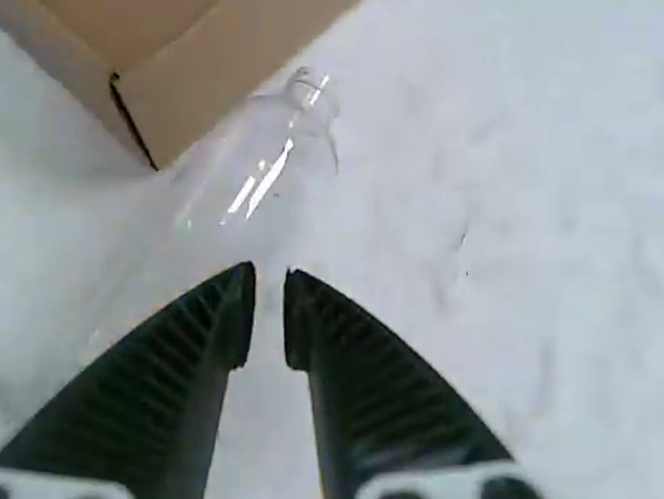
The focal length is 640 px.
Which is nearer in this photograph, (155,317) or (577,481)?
(155,317)

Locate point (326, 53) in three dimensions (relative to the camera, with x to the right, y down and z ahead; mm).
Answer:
(-2, -74, 238)

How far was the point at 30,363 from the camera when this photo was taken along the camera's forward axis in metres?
0.193

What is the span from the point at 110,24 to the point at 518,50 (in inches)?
6.16

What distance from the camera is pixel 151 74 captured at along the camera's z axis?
18.6 cm

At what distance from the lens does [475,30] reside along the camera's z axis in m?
0.240

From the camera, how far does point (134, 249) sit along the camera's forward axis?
208mm

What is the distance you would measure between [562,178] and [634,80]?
5.0 cm

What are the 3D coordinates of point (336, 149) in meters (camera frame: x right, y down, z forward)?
(0.002, -0.035, 0.221)

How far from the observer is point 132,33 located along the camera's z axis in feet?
0.795

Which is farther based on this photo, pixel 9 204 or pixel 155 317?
pixel 9 204

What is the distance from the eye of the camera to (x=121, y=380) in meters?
0.102

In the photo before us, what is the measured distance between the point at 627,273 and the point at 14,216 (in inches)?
7.82

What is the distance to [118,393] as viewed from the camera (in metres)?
0.099

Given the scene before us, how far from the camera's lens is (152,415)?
0.312 feet

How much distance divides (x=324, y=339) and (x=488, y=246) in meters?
0.102

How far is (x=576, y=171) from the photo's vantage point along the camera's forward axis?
0.216 m

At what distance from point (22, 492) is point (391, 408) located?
0.051 meters

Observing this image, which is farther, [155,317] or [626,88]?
[626,88]

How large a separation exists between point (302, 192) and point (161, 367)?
0.381 feet

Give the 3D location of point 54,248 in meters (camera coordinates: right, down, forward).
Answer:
(-0.091, 0.000, 0.208)
